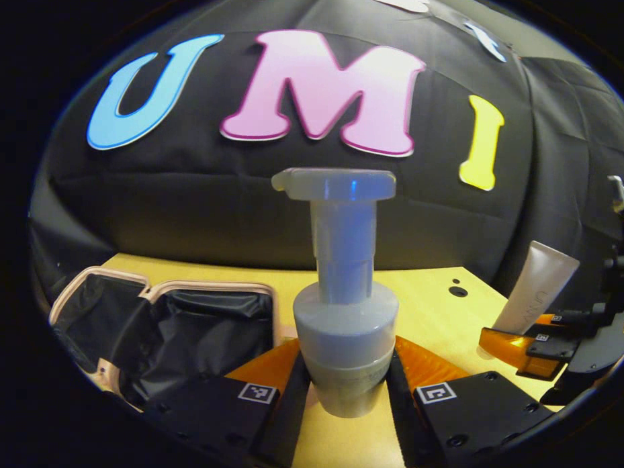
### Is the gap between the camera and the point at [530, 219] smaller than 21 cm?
no

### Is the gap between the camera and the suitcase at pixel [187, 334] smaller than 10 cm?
no

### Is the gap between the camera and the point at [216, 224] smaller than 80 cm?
yes

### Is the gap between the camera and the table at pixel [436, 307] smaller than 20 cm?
no

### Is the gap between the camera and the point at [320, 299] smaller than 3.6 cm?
no

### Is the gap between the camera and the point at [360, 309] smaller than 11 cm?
yes

